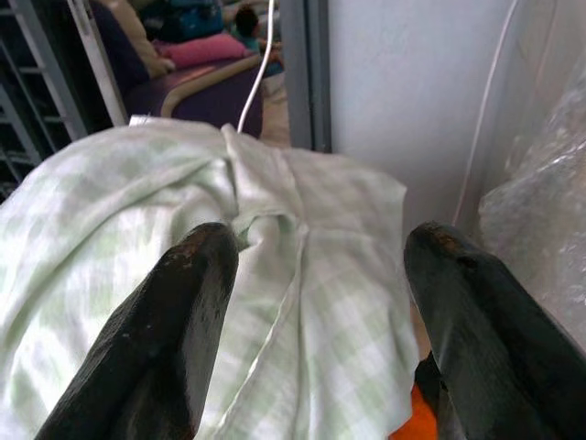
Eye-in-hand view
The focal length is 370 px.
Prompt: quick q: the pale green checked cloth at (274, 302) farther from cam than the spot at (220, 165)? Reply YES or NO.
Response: NO.

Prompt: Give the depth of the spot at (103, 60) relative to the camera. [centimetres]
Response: About 101.7 cm.

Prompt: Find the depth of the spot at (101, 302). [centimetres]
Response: About 16.7 cm.

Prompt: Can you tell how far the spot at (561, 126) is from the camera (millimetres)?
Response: About 223 mm.

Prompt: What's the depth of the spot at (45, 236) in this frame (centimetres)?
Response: About 18.4 cm.

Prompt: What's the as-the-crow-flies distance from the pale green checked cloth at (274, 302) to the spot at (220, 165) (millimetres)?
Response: About 102 mm.

